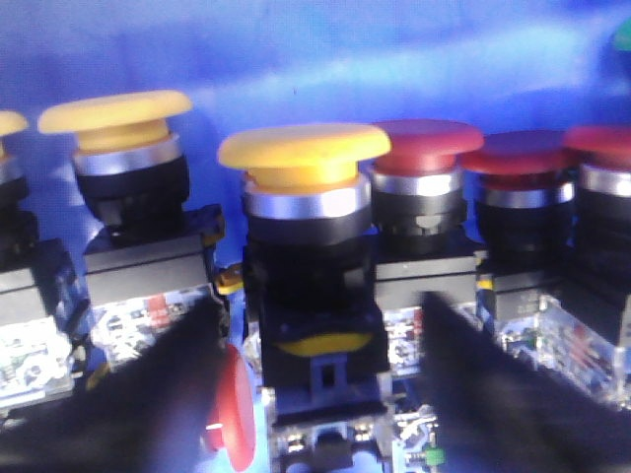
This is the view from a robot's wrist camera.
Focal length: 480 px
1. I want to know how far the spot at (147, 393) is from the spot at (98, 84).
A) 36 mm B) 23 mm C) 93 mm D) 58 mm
C
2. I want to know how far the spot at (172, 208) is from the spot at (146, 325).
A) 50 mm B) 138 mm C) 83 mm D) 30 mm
D
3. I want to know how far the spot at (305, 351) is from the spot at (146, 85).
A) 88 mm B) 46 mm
A
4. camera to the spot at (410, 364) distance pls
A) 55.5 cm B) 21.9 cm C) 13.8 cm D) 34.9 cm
C
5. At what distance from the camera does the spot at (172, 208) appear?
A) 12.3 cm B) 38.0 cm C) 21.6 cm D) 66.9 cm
A
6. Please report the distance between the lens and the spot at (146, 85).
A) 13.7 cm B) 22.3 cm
A
